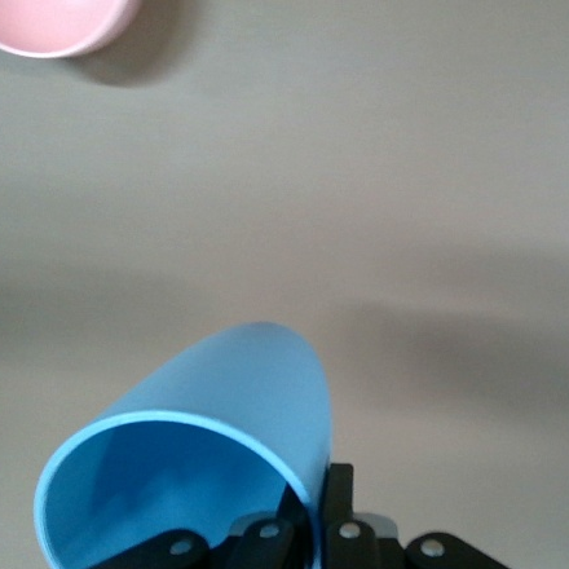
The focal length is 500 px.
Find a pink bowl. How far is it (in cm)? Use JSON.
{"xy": [39, 29], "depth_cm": 33.8}
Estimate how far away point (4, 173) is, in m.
0.39
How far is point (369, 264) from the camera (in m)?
0.41
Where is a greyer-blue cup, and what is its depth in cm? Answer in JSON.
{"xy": [201, 449], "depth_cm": 20.4}
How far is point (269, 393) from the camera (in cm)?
14.8
